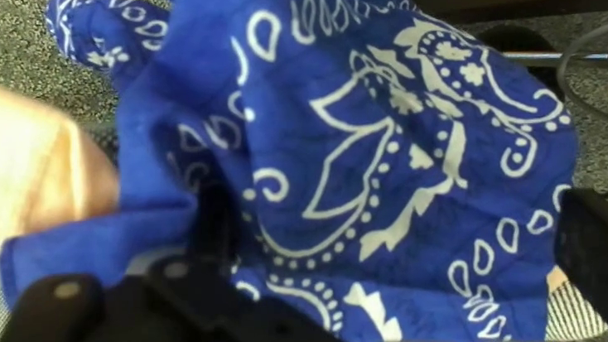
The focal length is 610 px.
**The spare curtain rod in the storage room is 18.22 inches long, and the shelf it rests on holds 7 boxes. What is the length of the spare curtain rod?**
The spare curtain rod is 18.22 inches long.

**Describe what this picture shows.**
A blue bandana-style cloth with a white paisley print is bunched up in front of dark gripper parts, with a speckled grey surface behind it.

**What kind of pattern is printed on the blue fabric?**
White paisley with dots

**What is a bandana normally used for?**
It is normally worn tied around the head or neck.

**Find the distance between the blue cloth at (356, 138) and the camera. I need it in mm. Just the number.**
141

